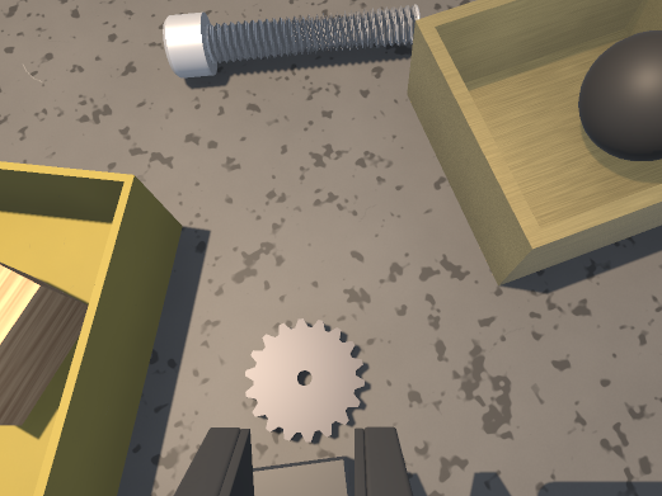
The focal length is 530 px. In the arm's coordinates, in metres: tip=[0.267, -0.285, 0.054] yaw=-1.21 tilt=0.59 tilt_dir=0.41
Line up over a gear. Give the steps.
Gear: at (286, 386)
Spot straight below the gripper: (337, 447)
Gap right in the image ≈ -0.022 m
Gap up in the image ≈ 0.024 m
Image right, in the arm's axes = (cos(yaw), sin(yaw)) = (cos(-1.21), sin(-1.21)) = (0.353, -0.936)
Image up, in the arm's axes = (-sin(yaw), cos(yaw)) = (0.936, 0.353)
Move = gap right × image right + gap up × image up = -0.022 × (0.353, -0.936) + 0.024 × (0.936, 0.353) = (0.015, 0.029) m
Goal = tip + move = (0.267, -0.285) + (0.015, 0.029) = (0.282, -0.256) m
Length of the move = √(0.015² + 0.029²) = 0.033 m
Already lined up (within 0.02 m)? 0.033 ≥ 0.02, so no
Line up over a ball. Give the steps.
Ball: at (651, 95)
Spot straight below the gripper: (337, 447)
Gap right in the image ≈ 0.130 m
Gap up in the image ≈ 0.134 m
Image right, in the arm's axes = (cos(yaw), sin(yaw)) = (cos(-1.21), sin(-1.21)) = (0.353, -0.936)
Image up, in the arm's axes = (-sin(yaw), cos(yaw)) = (0.936, 0.353)
Move = gap right × image right + gap up × image up = 0.130 × (0.353, -0.936) + 0.134 × (0.936, 0.353) = (0.171, -0.074) m
Goal = tip + move = (0.267, -0.285) + (0.171, -0.074) = (0.438, -0.359) m
Length of the move = √(0.171² + (-0.074)²) = 0.186 m
Already lined up (within 0.02 m)? 0.186 ≥ 0.02, so no
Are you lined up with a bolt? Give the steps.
Bolt: at (258, 39)
Spot straight below the gripper: (337, 447)
Gap right in the image ≈ -0.040 m
Gap up in the image ≈ 0.196 m
Image right, in the arm's axes = (cos(yaw), sin(yaw)) = (cos(-1.21), sin(-1.21)) = (0.353, -0.936)
Image up, in the arm's axes = (-sin(yaw), cos(yaw)) = (0.936, 0.353)
Move = gap right × image right + gap up × image up = -0.040 × (0.353, -0.936) + 0.196 × (0.936, 0.353) = (0.169, 0.107) m
Goal = tip + move = (0.267, -0.285) + (0.169, 0.107) = (0.436, -0.178) m
Length of the move = √(0.169² + 0.107²) = 0.200 m
Lined up (within 0.02 m)? 0.200 ≥ 0.02, so no
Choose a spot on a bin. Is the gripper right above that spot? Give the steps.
Bin: at (107, 364)
Spot straight below the gripper: (337, 447)
Gap right in the image ≈ -0.085 m
Gap up in the image ≈ 0.031 m
Image right, in the arm's axes = (cos(yaw), sin(yaw)) = (cos(-1.21), sin(-1.21)) = (0.353, -0.936)
Image up, in the arm's axes = (-sin(yaw), cos(yaw)) = (0.936, 0.353)
Move = gap right × image right + gap up × image up = -0.085 × (0.353, -0.936) + 0.031 × (0.936, 0.353) = (-0.001, 0.091) m
Goal = tip + move = (0.267, -0.285) + (-0.001, 0.091) = (0.266, -0.194) m
Length of the move = √((-0.001)² + 0.091²) = 0.091 m
Lined up (within 0.02 m)? 0.091 ≥ 0.02, so no
